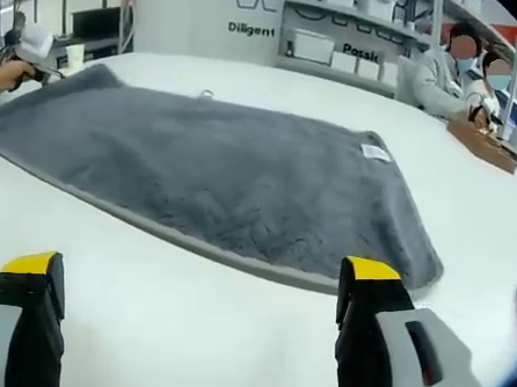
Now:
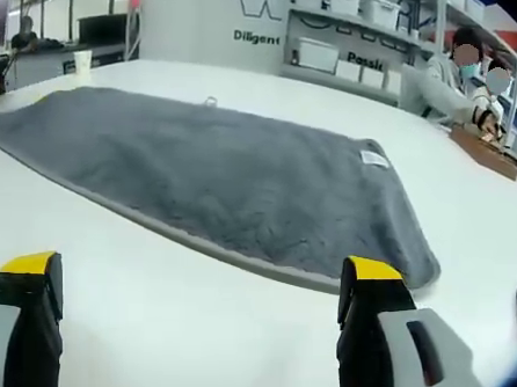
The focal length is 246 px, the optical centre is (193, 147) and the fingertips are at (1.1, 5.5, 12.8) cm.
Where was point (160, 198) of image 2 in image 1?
[151, 196]
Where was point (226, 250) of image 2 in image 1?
[220, 250]
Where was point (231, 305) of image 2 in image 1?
[225, 307]
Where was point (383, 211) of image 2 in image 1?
[384, 208]
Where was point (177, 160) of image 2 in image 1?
[171, 156]
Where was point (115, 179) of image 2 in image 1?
[105, 176]
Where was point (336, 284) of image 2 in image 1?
[334, 284]
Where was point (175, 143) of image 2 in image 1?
[169, 138]
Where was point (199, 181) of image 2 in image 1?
[194, 178]
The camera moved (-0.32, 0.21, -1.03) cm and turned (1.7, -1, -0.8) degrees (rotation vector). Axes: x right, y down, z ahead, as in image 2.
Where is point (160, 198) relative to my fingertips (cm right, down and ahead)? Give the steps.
In image 1: (151, 196)
Lens distortion: small
Without the rotation = (151, 196) rotated by (-1.7, 1, 0.8) degrees = (154, 203)
Parallax in x = 154 - 160 = -6 px, too small to triangulate
Depth by eye ≈ 22.5 cm
Right of the camera ≈ -3.2 cm
Down from the camera ≈ 4.8 cm
From the fingertips = (right, down, depth) - fingertips = (-3.2, 4.8, 22.5) - (1.1, 5.5, 12.8) = (-4.3, -0.7, 9.7) cm
Between the fingers? no
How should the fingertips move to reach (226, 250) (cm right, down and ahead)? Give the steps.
In image 1: (220, 250)
Lens distortion: small
Without the rotation = (220, 250) rotated by (-1.7, 1, 0.8) degrees = (223, 259)
Parallax in y = 259 - 250 = 9 px, too small to triangulate
Depth by eye ≈ 17.3 cm
Right of the camera ≈ 2.5 cm
Down from the camera ≈ 7.8 cm
From the fingertips = (right, down, depth) - fingertips = (2.5, 7.8, 17.3) - (1.1, 5.5, 12.8) = (1.4, 2.3, 4.5) cm
Between the fingers? no
